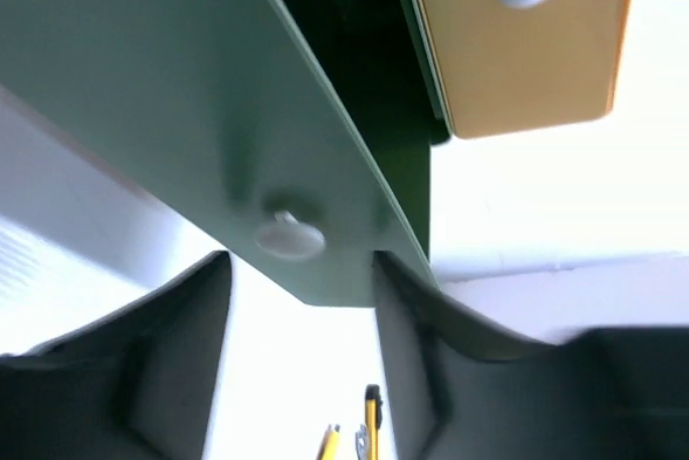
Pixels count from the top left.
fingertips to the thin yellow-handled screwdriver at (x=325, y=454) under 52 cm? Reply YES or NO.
YES
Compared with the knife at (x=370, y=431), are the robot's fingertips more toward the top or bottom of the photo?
top
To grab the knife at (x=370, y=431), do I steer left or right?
right
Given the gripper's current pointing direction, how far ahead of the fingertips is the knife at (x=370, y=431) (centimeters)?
4.2
